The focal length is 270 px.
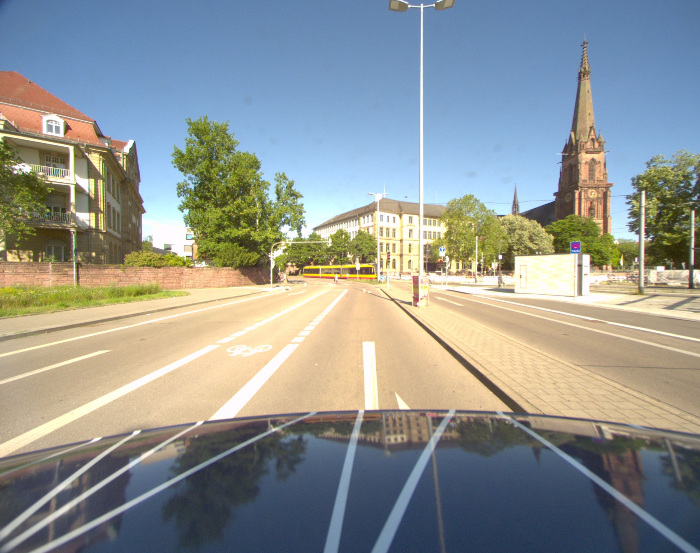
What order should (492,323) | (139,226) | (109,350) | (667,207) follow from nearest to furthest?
(109,350), (492,323), (667,207), (139,226)

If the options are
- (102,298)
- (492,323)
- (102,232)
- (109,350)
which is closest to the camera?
(109,350)

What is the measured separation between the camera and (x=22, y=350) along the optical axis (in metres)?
6.99

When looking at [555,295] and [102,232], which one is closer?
[555,295]

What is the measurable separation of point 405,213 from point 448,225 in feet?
42.7

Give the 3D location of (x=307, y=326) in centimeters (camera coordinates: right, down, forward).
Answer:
(-136, 162, 885)

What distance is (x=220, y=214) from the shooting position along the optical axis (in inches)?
1205

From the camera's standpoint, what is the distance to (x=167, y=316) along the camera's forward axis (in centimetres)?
1195

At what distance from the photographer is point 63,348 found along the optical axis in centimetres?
700

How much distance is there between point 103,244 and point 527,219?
78.1m

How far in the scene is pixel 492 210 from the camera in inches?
2441

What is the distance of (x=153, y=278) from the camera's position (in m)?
24.6

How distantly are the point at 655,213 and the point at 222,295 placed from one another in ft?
205

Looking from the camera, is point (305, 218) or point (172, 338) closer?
point (172, 338)

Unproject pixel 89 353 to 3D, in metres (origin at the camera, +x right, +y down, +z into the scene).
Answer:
(-5.94, 1.77, 6.44)

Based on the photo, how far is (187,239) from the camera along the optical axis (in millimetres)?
80214

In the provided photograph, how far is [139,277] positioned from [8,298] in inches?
487

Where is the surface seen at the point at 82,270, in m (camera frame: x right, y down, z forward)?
(-20.24, -0.47, 21.37)

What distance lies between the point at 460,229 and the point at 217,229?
50.8m

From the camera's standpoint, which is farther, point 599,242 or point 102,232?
point 599,242

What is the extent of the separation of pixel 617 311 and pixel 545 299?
4705 mm

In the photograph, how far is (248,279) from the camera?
34.2m

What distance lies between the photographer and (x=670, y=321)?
8.70 m
